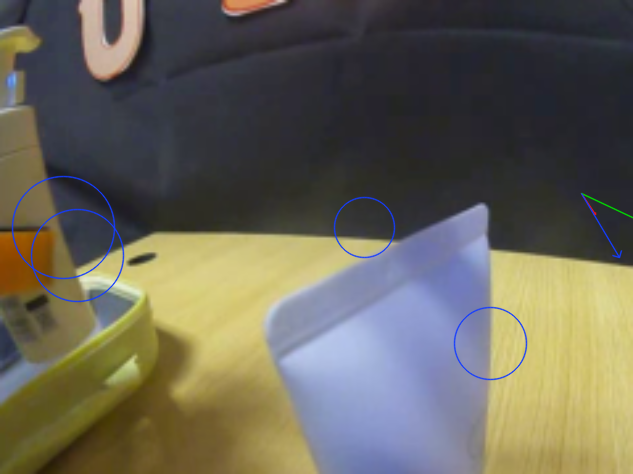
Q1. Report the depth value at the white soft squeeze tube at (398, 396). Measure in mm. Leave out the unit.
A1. 65

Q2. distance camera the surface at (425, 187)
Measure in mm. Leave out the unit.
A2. 492

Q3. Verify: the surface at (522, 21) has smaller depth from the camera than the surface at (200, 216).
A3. yes

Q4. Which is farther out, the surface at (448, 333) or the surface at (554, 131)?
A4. surface at (554, 131)

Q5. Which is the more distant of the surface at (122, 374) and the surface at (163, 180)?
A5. surface at (163, 180)

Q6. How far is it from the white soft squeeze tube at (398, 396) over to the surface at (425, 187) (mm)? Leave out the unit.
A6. 453

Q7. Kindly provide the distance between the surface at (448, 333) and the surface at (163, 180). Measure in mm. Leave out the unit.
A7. 697

